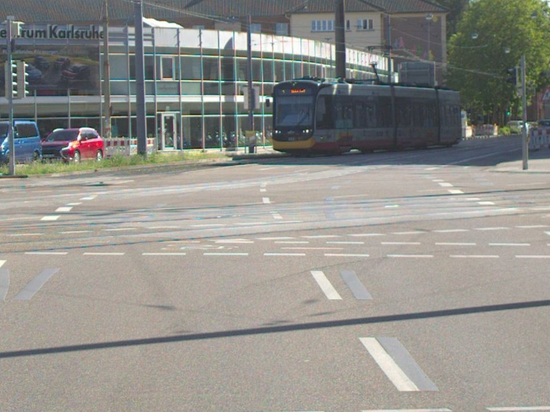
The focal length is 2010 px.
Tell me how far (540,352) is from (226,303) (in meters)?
4.04

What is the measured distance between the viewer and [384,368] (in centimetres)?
1332

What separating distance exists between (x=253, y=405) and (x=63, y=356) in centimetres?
250

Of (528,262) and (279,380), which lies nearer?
(279,380)

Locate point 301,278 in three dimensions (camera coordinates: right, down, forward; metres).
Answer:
(0.26, 0.71, 20.18)

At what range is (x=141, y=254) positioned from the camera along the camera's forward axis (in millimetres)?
23097

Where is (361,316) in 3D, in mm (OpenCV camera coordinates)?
(710, 909, 16694)

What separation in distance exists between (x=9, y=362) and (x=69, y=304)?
4.12 meters

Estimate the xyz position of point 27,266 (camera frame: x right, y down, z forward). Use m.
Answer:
(-2.63, 0.64, 21.27)

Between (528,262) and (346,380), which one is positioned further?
(528,262)

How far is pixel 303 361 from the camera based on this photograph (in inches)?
539

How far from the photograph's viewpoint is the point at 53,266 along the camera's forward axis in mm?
21349

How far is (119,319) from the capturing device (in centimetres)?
1649

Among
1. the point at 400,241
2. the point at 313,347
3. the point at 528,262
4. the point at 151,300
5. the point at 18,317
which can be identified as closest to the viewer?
the point at 313,347

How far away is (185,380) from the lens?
41.5 ft

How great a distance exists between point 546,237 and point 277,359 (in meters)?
12.7

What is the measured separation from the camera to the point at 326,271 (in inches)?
821

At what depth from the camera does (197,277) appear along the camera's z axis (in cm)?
2001

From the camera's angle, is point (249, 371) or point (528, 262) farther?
point (528, 262)

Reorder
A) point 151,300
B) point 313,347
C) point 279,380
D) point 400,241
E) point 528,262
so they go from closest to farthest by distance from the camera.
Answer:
point 279,380 < point 313,347 < point 151,300 < point 528,262 < point 400,241

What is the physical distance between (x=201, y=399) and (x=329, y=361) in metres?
2.11

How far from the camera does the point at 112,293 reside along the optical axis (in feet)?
61.0

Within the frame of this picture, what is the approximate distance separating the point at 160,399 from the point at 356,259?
35.6ft
